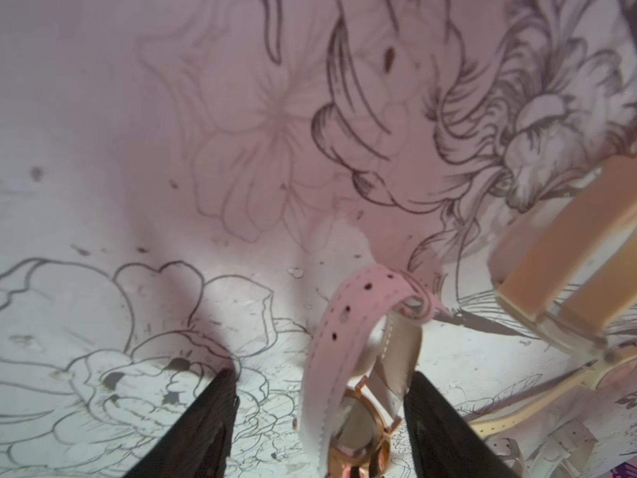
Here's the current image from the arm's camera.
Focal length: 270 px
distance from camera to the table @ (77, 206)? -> 5.7 cm.
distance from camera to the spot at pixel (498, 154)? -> 7.4 cm.
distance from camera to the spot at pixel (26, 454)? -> 9.3 cm.
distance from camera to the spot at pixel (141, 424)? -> 9.9 cm.
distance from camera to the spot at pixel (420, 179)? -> 7.2 cm.
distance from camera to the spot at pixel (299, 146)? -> 6.1 cm.
